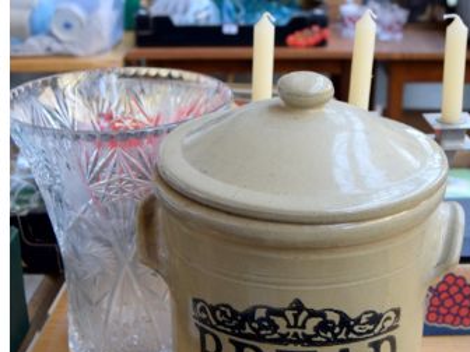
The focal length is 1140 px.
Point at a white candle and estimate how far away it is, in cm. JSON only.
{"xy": [453, 70], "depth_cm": 110.3}
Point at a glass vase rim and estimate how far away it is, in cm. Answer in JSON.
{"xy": [118, 70], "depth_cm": 123.9}
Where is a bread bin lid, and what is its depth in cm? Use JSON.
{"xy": [301, 158], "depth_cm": 92.6}
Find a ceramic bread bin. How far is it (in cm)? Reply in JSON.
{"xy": [298, 299], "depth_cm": 92.5}
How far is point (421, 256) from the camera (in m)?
0.96
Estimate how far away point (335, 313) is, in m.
0.93
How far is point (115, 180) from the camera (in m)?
1.12
